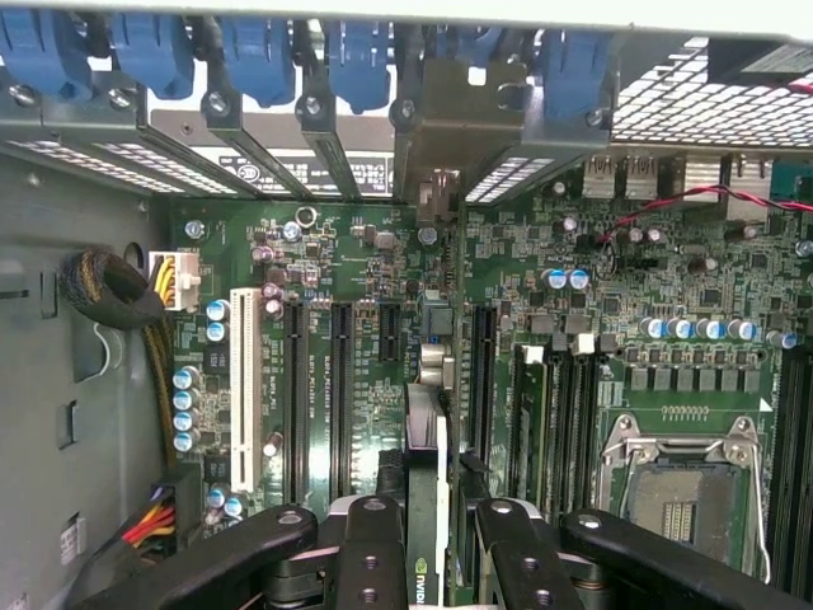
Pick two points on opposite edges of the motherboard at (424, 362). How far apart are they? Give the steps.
Real size ≈ 27.4 cm
Endpoints: (175, 342), (780, 391)
Size in the image = sqrt((780 - 175)^2 + (391 - 342)^2) = 607 px
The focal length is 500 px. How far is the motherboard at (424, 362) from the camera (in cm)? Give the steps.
Depth = focal length * real size / size in the image = 500 * 27.4 / 607 = 22.6 cm
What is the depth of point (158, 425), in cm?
21.9
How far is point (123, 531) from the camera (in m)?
0.18
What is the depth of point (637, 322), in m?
0.22
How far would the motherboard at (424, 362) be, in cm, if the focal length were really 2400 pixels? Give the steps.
Depth = focal length * real size / size in the image = 2400 * 27.4 / 607 = 108.3 cm
